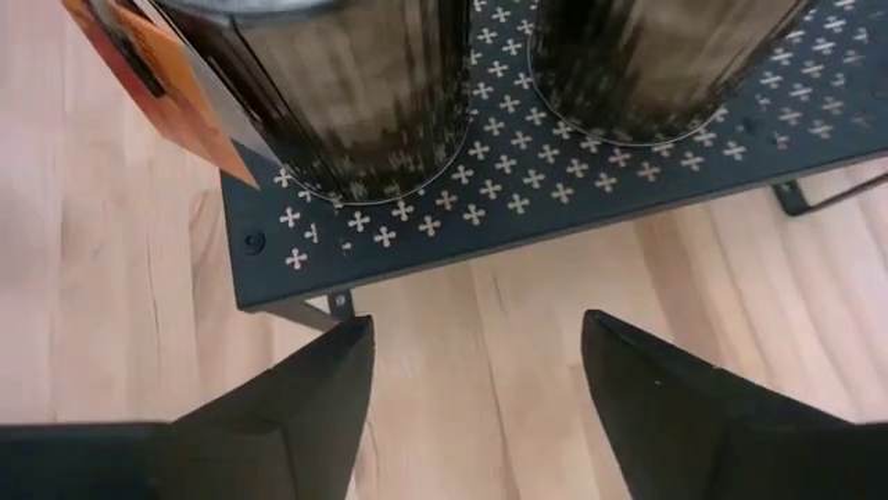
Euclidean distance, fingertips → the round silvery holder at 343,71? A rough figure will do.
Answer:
Estimated at 7 centimetres.
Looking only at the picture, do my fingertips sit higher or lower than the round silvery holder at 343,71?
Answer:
In the picture, the fingertips appear lower than the round silvery holder at 343,71.
